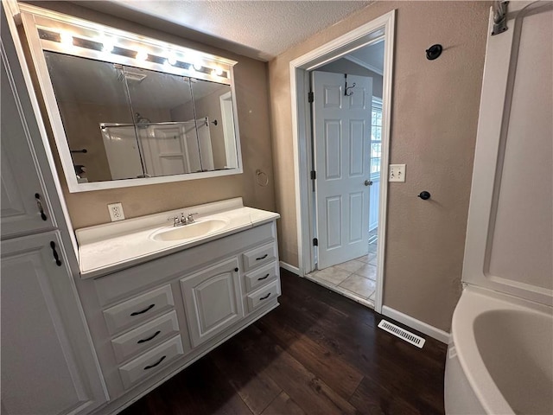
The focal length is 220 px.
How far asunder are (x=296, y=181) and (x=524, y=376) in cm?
175

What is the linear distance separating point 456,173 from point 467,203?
6.9 inches

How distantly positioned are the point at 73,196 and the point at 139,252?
2.09 ft

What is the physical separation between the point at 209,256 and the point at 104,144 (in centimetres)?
96

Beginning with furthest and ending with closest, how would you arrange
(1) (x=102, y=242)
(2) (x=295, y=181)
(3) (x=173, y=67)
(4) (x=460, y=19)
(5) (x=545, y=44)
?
(2) (x=295, y=181) > (3) (x=173, y=67) > (1) (x=102, y=242) > (4) (x=460, y=19) > (5) (x=545, y=44)

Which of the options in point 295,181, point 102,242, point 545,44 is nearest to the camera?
point 545,44

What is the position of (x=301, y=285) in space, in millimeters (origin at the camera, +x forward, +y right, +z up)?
(2170, 244, -774)

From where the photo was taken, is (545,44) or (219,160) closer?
(545,44)

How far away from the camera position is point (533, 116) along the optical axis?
36.4 inches

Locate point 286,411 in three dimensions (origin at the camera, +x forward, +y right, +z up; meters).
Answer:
(1.11, 0.05, -1.03)

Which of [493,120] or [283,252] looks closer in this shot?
[493,120]

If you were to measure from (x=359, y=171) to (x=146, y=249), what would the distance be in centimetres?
212

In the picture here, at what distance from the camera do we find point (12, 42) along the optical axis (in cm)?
76

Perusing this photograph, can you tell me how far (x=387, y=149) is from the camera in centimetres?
143

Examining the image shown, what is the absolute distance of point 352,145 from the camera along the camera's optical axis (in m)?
2.29

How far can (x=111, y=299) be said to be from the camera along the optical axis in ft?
3.41

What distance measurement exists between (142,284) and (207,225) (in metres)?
0.66

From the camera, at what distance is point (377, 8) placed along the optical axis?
1.34 metres

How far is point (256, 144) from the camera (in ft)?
7.11

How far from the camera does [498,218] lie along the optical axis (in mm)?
1074

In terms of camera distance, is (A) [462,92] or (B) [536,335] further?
(A) [462,92]

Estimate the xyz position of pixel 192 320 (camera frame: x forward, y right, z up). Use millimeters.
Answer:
(1317, -507, -678)

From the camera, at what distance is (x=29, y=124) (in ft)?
2.59
